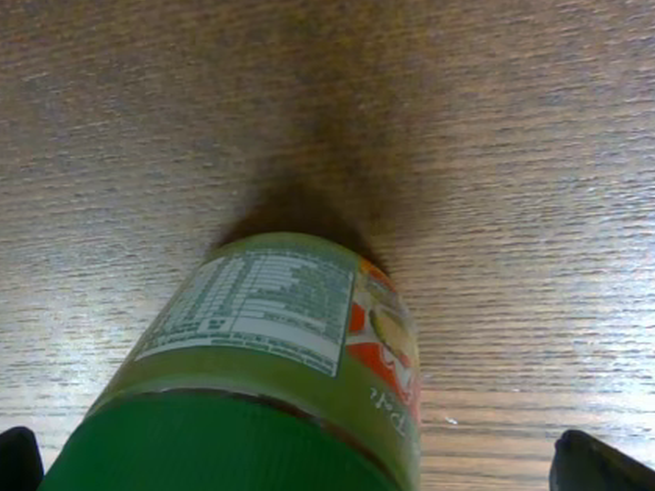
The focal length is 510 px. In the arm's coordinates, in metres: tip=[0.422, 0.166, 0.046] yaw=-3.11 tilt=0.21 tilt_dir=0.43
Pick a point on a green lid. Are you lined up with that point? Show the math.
Green lid: pixel (199, 469)
Where the gripper would land: (328, 309)
Offset right in the picture ≈ -0.007 m
Offset up in the picture ≈ 0.024 m (measured parallel to the ground, though from here the point appears below the landing spot)
Picture right, in the arm's axes = (cos(yaw), sin(yaw)) = (cos(-3.11), sin(-3.11)) = (-1.000, -0.032)
Picture up, in the arm's axes = (-sin(yaw), cos(yaw)) = (0.032, -1.000)
Move = offset right × picture right + offset up × picture up = -0.007 × (-1.000, -0.032) + 0.024 × (0.032, -1.000) = (0.008, -0.024) m
Goal = tip + move = (0.422, 0.166) + (0.008, -0.024) = (0.430, 0.142) m
Length of the move = √(0.008² + (-0.024)²) = 0.025 m
Lined up (within 0.02 m)? 0.025 ≥ 0.02, so no
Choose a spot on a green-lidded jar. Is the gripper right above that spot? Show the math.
Green-lidded jar: pixel (241, 452)
Where the gripper would land: (328, 309)
Offset right in the picture ≈ -0.002 m
Offset up in the picture ≈ 0.024 m (measured parallel to the ground, though from here the point appears below the landing spot)
Picture right, in the arm's axes = (cos(yaw), sin(yaw)) = (cos(-3.11), sin(-3.11)) = (-1.000, -0.032)
Picture up, in the arm's axes = (-sin(yaw), cos(yaw)) = (0.032, -1.000)
Move = offset right × picture right + offset up × picture up = -0.002 × (-1.000, -0.032) + 0.024 × (0.032, -1.000) = (0.003, -0.024) m
Goal = tip + move = (0.422, 0.166) + (0.003, -0.024) = (0.425, 0.142) m
Length of the move = √(0.003² + (-0.024)²) = 0.024 m
Lined up (within 0.02 m)? 0.024 ≥ 0.02, so no
